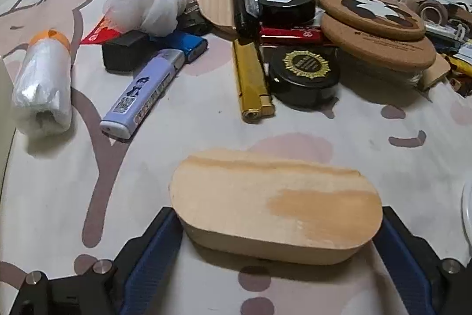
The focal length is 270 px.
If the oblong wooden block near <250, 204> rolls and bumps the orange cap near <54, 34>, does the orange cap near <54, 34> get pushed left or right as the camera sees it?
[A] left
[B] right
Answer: [A] left
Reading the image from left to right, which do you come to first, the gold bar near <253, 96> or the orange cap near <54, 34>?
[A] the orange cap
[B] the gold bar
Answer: [A] the orange cap
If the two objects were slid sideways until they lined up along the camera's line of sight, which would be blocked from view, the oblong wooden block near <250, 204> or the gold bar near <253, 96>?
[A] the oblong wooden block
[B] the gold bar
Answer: [B] the gold bar
